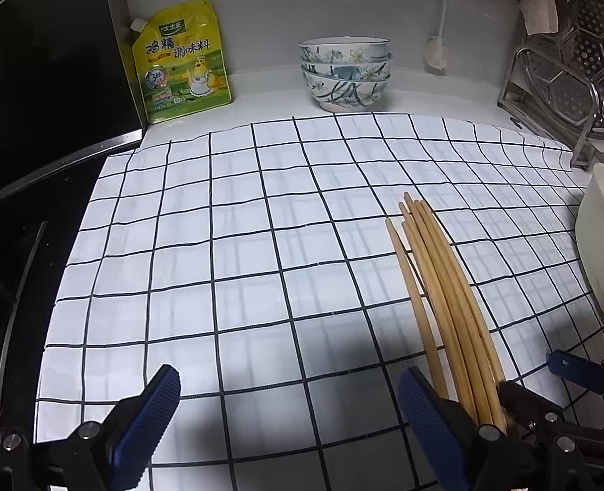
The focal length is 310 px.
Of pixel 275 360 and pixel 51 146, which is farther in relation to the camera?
pixel 51 146

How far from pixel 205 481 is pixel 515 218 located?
1.132 ft

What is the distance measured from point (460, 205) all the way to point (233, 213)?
20.9 centimetres

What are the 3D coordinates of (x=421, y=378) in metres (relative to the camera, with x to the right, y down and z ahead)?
(0.044, 0.047, 0.097)

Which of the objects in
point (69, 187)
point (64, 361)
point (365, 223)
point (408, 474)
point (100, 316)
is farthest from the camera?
point (69, 187)

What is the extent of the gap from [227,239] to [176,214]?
5.9 centimetres

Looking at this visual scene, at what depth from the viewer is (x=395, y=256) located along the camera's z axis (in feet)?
0.72

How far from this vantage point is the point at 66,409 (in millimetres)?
127

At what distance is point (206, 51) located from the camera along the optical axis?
0.36 m

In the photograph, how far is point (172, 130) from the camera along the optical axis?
1.209 feet

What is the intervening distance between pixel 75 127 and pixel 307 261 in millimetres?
382

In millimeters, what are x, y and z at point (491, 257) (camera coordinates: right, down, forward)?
(160, 5, 222)

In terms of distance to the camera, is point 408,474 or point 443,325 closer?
point 408,474

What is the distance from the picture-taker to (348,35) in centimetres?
39.8

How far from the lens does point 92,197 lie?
25.6cm

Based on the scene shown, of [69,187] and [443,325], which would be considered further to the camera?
[69,187]

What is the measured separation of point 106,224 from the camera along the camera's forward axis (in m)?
0.23

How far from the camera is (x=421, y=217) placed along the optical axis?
0.808ft

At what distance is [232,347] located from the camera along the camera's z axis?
0.560 ft

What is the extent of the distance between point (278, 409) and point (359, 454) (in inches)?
2.02

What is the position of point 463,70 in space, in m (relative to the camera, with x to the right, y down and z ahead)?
(0.311, -0.350, 0.461)

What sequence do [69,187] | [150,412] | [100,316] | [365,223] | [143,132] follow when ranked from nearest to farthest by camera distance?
[150,412] → [100,316] → [365,223] → [69,187] → [143,132]

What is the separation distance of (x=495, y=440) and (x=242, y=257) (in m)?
0.19
